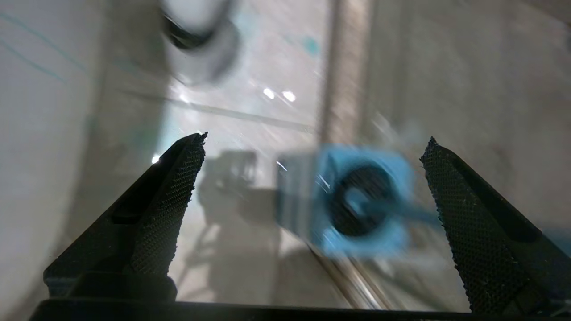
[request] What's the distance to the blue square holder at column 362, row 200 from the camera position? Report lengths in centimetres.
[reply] 28
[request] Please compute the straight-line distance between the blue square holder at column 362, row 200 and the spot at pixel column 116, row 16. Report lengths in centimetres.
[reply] 41
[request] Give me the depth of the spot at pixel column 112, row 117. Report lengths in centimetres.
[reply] 37
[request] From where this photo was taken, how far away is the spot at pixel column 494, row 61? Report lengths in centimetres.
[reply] 57
